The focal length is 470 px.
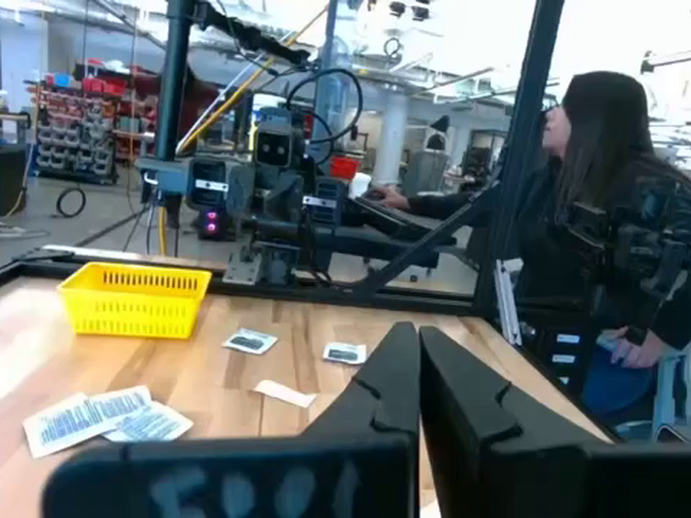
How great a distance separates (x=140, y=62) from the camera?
353.5 cm

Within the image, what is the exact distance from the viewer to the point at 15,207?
10.323 feet

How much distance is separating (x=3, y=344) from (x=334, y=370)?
1.091 ft

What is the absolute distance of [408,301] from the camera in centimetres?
76.3

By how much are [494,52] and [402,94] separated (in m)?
0.736

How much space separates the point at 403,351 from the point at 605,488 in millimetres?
54

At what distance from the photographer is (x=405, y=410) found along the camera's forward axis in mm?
66

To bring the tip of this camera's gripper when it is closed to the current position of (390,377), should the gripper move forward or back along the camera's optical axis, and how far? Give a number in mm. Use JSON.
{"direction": "back", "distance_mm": 32}

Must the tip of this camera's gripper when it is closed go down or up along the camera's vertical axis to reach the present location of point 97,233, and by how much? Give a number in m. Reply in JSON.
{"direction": "up", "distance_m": 0.173}

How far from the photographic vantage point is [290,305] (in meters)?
0.686

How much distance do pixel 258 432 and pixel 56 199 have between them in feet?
12.016

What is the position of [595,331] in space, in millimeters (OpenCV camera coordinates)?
(464, 135, 829)

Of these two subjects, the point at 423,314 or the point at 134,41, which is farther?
the point at 134,41

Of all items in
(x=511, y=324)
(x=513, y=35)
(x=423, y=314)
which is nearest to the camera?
(x=511, y=324)

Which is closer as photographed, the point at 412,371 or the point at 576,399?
the point at 412,371

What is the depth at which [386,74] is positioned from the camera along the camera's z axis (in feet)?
11.185

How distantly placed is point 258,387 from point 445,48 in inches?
134.15

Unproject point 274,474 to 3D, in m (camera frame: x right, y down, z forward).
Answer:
(-0.005, 0.017, 0.036)

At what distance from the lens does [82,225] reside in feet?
9.967

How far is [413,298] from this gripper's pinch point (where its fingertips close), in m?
0.673

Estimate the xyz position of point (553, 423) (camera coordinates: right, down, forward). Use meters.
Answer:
(0.028, 0.022, 0.061)

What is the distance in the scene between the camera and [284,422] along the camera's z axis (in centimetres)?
42.5

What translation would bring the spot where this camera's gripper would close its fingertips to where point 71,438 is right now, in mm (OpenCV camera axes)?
(-228, 118, 261)

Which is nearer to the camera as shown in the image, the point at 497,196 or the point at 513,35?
the point at 497,196

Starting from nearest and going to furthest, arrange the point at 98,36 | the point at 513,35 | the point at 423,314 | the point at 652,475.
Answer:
the point at 652,475, the point at 423,314, the point at 513,35, the point at 98,36

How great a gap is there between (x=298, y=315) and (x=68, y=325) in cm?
26.6

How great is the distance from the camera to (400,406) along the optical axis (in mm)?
67
